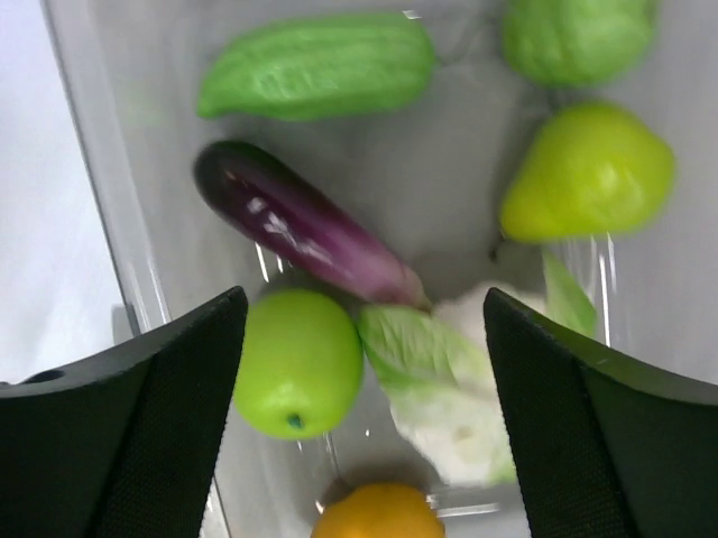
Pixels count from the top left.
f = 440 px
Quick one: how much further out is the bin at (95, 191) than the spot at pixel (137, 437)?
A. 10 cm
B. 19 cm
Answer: B. 19 cm
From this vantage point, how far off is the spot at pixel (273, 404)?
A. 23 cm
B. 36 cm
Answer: A. 23 cm
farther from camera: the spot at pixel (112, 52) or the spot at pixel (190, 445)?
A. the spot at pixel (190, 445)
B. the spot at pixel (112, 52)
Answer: B. the spot at pixel (112, 52)
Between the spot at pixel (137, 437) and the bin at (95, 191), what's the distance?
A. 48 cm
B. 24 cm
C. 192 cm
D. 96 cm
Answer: B. 24 cm
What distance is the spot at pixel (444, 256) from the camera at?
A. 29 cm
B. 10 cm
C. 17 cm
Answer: A. 29 cm
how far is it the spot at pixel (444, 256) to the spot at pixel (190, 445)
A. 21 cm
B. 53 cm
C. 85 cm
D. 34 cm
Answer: A. 21 cm
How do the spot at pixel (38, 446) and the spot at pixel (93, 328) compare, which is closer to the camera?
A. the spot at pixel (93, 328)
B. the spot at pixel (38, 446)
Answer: B. the spot at pixel (38, 446)
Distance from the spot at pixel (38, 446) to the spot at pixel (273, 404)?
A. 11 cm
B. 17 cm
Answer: B. 17 cm
